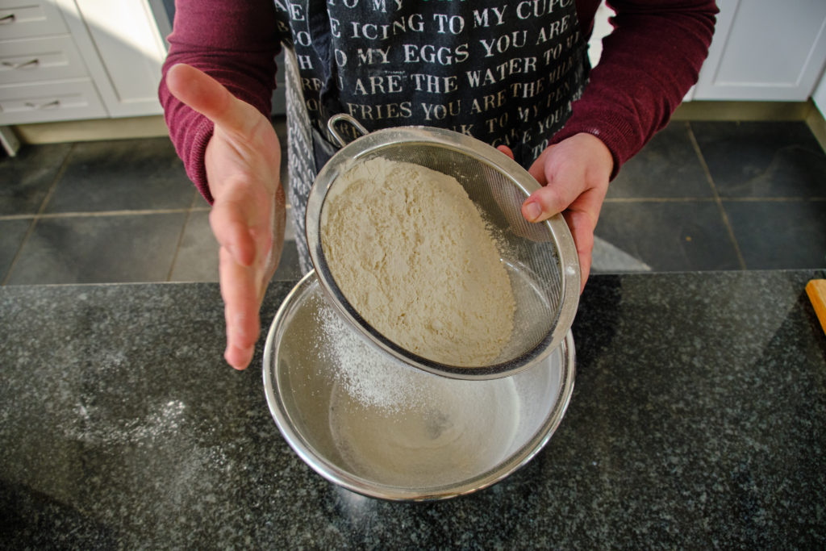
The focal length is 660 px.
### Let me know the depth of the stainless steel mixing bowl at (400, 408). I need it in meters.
0.527 meters or so.

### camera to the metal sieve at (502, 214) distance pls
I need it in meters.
It's roughly 0.519 meters from the lens.

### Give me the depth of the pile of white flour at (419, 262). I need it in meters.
Somewhere near 0.481 meters.

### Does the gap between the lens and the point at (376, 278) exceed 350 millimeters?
Yes.

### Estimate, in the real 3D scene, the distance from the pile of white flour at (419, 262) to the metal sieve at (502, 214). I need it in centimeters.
I get 8.5 centimeters.

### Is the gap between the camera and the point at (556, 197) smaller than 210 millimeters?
No.

